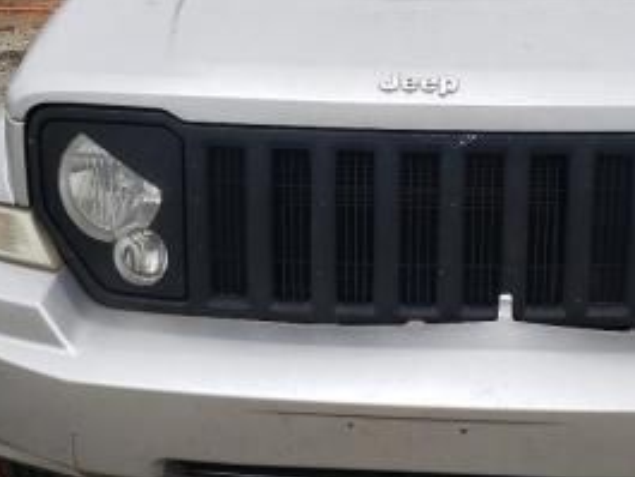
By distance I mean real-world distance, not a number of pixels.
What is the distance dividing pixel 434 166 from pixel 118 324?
28.5 inches

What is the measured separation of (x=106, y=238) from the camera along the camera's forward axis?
8.56ft

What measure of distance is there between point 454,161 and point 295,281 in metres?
0.42

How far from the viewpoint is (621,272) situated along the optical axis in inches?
97.6

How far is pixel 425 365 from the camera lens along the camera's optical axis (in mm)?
2419

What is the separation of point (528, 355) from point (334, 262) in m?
0.43

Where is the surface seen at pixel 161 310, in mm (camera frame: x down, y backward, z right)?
(147, -2594, -318)

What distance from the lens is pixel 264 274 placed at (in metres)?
2.54

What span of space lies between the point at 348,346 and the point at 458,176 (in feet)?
1.33

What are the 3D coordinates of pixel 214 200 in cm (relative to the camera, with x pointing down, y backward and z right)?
(-8, -254, -21)

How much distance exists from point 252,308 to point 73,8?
97 centimetres

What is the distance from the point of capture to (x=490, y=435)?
2.35 meters

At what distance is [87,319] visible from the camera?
8.49 feet

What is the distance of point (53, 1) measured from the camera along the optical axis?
39.0ft

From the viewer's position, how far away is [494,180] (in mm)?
2448

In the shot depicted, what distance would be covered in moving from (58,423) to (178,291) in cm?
35

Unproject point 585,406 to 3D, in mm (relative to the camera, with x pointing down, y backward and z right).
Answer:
(318, -2322, 509)

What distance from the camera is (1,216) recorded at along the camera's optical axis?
2670 mm
